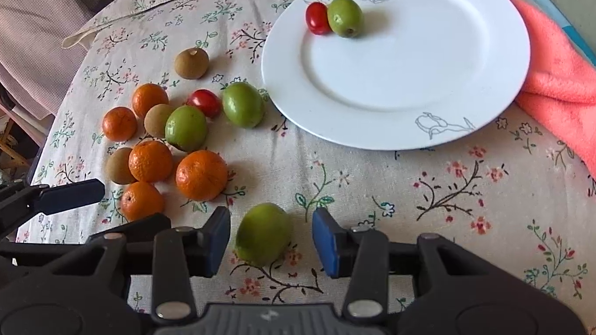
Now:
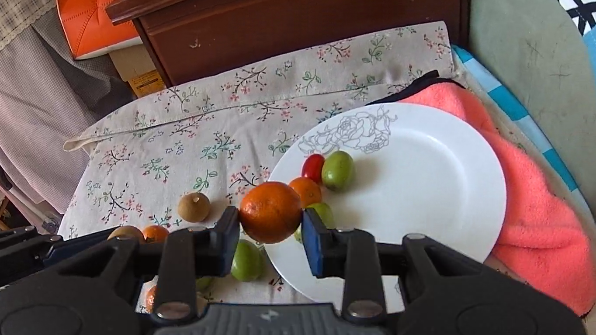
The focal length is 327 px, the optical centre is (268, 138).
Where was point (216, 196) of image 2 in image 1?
[216, 53]
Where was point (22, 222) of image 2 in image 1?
[27, 142]
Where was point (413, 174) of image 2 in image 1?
[426, 20]
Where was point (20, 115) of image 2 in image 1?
[19, 26]
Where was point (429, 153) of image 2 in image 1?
[442, 3]
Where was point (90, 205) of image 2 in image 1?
[87, 87]
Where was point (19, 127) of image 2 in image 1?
[19, 38]
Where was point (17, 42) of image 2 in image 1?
out of view
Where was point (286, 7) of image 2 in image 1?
out of view
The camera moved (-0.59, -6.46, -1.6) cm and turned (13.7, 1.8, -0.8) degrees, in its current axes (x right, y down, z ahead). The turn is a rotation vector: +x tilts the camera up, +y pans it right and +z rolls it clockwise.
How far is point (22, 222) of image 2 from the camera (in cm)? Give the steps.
Match in image 1: (27, 142)
Lens distortion: too large to triangulate
Estimated depth ≈ 72.0 cm
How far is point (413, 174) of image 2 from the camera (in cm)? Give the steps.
Match in image 1: (426, 20)
Lens distortion: too large to triangulate
Estimated depth ≈ 25.5 cm
